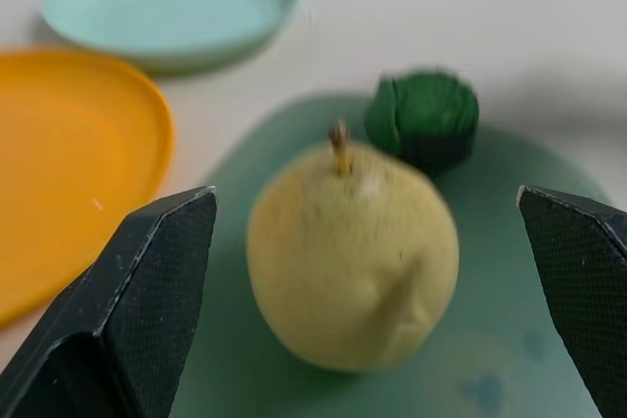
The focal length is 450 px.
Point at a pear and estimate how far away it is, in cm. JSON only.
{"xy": [352, 248], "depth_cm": 11.8}
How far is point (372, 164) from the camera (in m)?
0.13
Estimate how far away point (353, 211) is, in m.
0.12
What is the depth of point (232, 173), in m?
0.24
